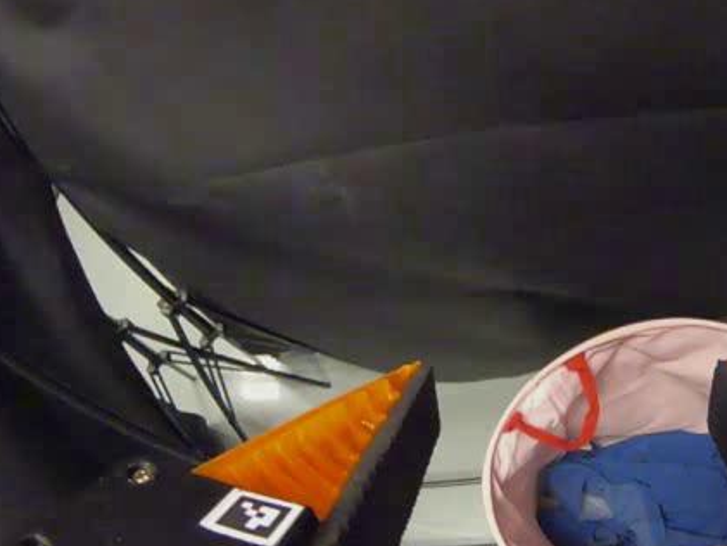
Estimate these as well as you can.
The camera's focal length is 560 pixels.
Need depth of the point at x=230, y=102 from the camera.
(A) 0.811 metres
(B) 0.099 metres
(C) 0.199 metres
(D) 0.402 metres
(D)
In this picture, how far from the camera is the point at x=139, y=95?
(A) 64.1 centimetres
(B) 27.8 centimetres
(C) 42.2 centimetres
(C)
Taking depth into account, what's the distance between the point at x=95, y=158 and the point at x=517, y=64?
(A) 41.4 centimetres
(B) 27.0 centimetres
(A)
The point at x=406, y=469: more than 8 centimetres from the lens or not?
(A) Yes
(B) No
(A)
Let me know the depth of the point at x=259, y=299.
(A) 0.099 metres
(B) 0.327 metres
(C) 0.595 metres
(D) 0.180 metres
(C)
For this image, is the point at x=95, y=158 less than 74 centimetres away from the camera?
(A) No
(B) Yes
(B)
